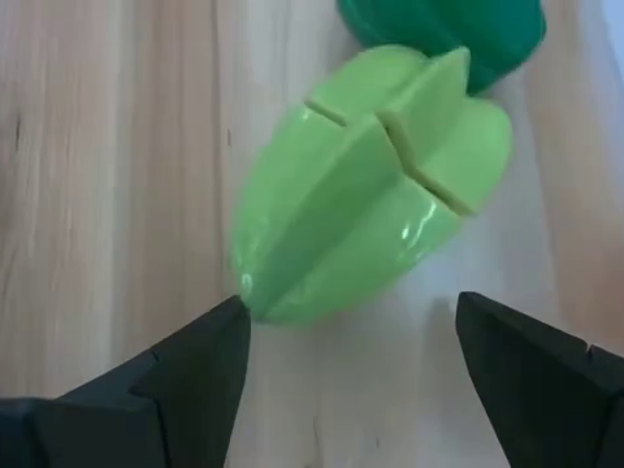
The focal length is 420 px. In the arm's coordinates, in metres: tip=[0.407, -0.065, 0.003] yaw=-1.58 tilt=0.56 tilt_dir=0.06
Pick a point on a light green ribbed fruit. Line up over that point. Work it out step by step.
Light green ribbed fruit: at (372, 182)
Spot straight below the gripper: (356, 307)
Offset right in the image ≈ 0.002 m
Offset up in the image ≈ 0.026 m
Image right, in the arm's axes = (cos(yaw), sin(yaw)) = (cos(-1.58), sin(-1.58)) = (-0.009, -1.000)
Image up, in the arm's axes = (-sin(yaw), cos(yaw)) = (1.000, -0.009)
Move = offset right * image right + offset up * image up = 0.002 * (-0.009, -1.000) + 0.026 * (1.000, -0.009) = (0.026, -0.002) m
Goal = tip + move = (0.407, -0.065) + (0.026, -0.002) = (0.433, -0.067) m
Length of the move = sqrt(0.026^2 + (-0.002)^2) = 0.026 m
Lined up before moving (within 0.02 m)? 0.026 >= 0.02, so no
